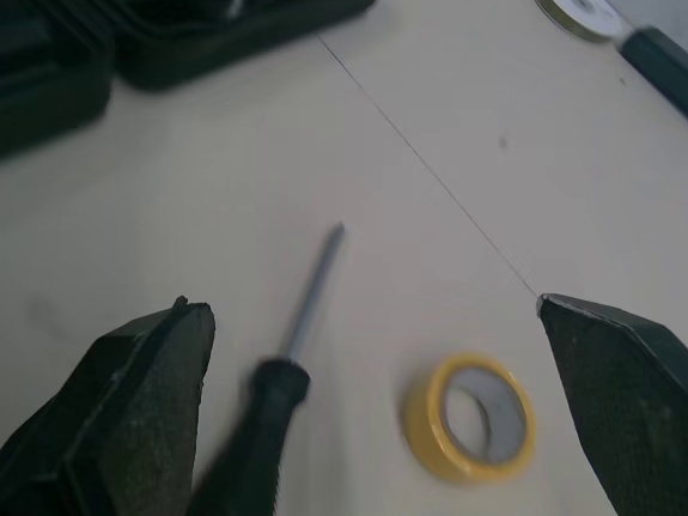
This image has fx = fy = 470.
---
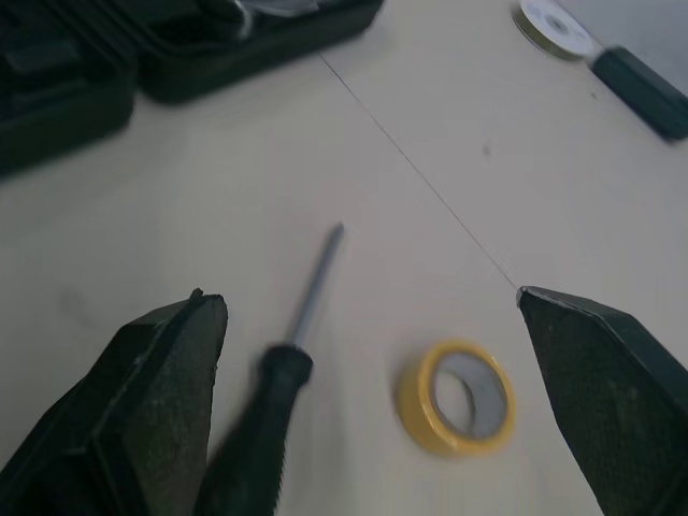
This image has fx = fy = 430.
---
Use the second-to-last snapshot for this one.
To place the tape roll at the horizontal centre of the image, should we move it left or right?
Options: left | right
left
